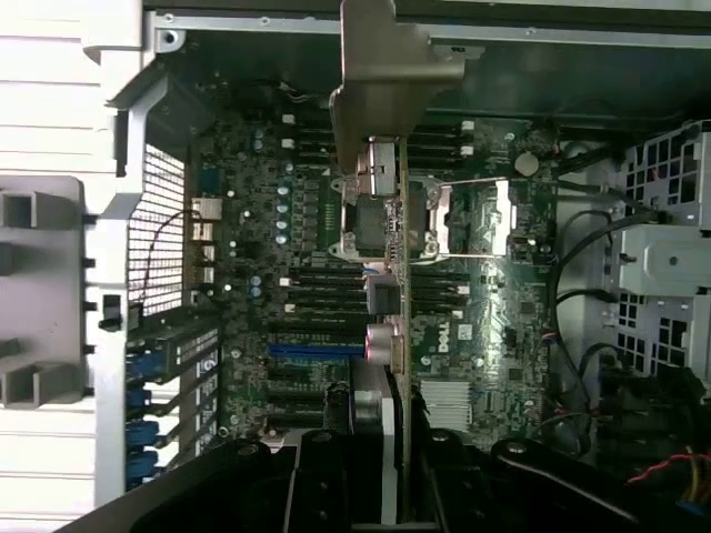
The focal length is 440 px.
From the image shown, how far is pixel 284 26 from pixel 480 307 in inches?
10.28

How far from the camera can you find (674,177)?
0.320 metres

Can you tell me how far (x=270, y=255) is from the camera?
37.6 centimetres

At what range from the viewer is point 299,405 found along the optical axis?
0.380 metres

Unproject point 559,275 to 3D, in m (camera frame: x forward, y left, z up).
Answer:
(0.365, -0.172, -0.004)

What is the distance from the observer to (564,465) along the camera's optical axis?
0.307 ft

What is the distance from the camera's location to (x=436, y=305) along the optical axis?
1.223ft

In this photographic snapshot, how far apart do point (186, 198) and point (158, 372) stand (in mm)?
138

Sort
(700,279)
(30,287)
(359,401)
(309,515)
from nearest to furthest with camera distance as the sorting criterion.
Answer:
(309,515), (359,401), (700,279), (30,287)

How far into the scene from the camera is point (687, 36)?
22.8cm

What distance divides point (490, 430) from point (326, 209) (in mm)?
238

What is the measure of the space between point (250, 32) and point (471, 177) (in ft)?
0.706

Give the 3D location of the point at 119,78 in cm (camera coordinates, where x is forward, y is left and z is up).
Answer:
(22.7, 12.3, 10.2)

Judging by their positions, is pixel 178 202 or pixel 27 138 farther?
pixel 27 138

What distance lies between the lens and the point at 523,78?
28.9cm

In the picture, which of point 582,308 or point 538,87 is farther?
point 582,308

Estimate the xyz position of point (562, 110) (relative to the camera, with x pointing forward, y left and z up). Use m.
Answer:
(0.350, -0.168, 0.130)

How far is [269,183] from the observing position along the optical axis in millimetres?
374

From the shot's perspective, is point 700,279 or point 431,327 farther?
point 431,327

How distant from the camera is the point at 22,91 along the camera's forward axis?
1.289ft

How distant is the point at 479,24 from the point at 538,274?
220mm

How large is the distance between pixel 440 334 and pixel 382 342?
0.821 feet

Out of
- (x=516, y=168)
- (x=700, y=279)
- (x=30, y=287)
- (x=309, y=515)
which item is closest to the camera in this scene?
(x=309, y=515)
